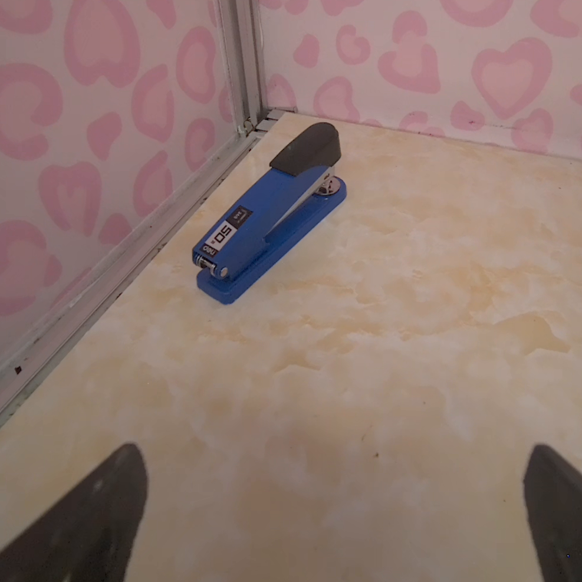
Can you estimate how wide the blue stapler actually is? The physical width of the blue stapler comes out to 53 mm.
I'd like the real length of the blue stapler, please. At full length, the blue stapler measures close to 144 mm.
Say the depth of the blue stapler. Relative to the camera, the blue stapler sits at a depth of 290 mm.
